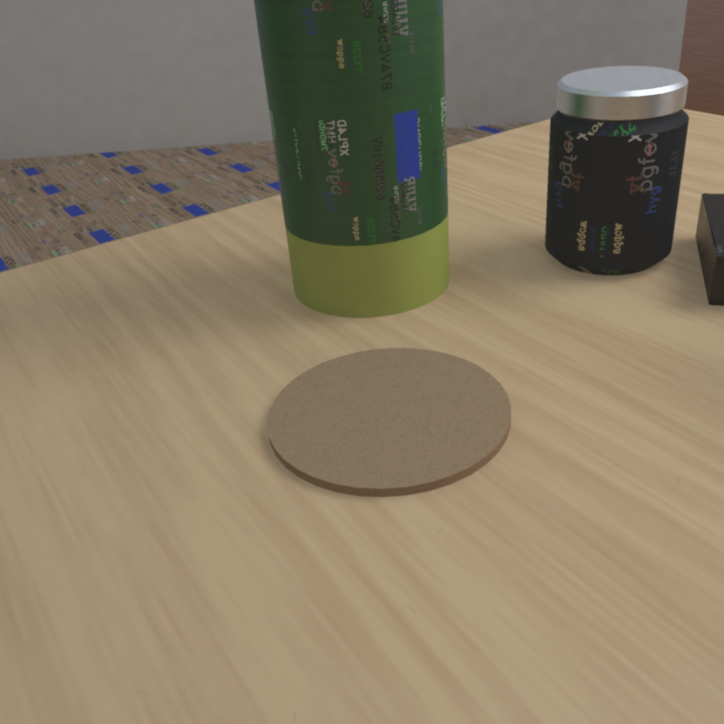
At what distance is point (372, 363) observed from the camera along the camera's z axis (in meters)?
0.35

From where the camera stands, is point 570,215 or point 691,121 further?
point 691,121

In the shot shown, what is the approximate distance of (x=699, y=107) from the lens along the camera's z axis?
4.646 feet

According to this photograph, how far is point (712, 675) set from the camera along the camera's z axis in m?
0.21

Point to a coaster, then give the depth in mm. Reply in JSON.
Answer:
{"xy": [389, 422], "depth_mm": 314}

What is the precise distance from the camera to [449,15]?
10.274ft

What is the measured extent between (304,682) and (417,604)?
0.137 ft

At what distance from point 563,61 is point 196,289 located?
314.4 centimetres

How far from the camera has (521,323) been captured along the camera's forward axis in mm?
384

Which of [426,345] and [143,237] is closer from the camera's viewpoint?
[426,345]

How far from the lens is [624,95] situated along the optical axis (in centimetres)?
37.1

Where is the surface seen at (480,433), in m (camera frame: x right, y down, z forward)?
(0.046, 0.028, 0.303)

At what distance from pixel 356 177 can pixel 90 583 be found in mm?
211

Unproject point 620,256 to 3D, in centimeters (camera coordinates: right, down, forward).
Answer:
(13.6, -5.5, 40.9)

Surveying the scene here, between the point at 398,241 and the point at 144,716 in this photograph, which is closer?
the point at 144,716

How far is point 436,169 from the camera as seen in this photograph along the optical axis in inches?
15.03

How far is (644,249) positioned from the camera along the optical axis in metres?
0.41

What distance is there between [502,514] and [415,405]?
0.228 ft
